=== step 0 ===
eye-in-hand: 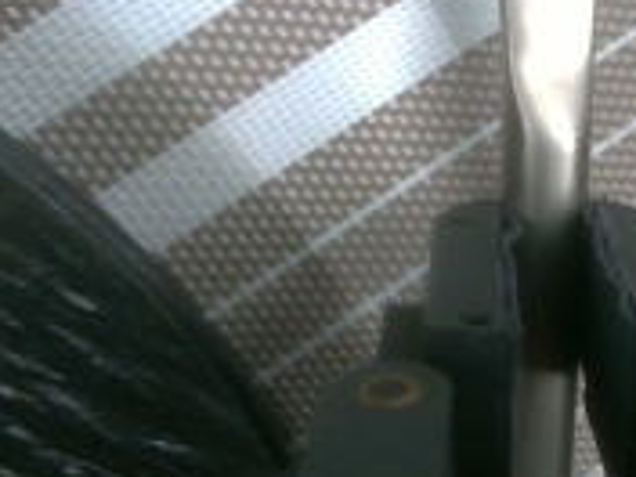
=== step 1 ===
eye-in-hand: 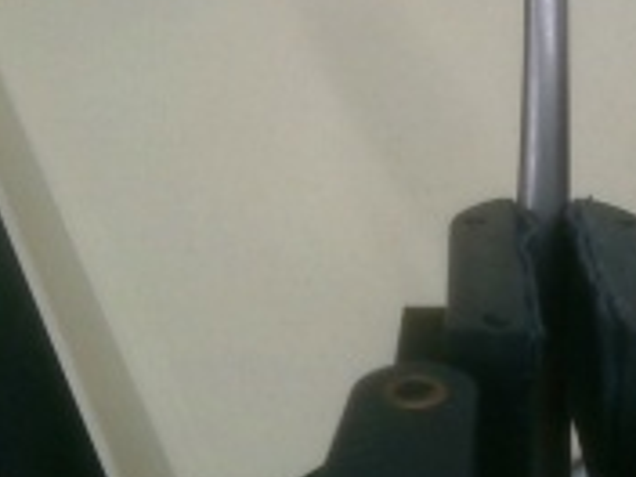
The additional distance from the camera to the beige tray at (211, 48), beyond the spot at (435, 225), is 0.04 metres.
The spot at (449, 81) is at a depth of 0.20 metres.
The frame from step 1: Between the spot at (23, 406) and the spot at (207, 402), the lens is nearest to the spot at (207, 402).
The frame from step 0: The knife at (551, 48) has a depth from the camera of 0.08 metres.
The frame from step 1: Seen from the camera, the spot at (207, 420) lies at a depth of 0.20 metres.
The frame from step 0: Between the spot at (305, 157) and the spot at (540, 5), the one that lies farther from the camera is the spot at (305, 157).
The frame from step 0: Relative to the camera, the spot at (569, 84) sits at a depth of 0.08 metres.
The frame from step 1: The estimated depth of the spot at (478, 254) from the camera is 0.09 metres.
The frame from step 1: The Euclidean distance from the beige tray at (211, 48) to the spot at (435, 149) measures 0.07 metres.
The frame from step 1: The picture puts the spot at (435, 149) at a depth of 0.20 metres.
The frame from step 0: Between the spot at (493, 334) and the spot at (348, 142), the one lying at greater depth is the spot at (348, 142).
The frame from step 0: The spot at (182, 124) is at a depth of 0.12 metres.
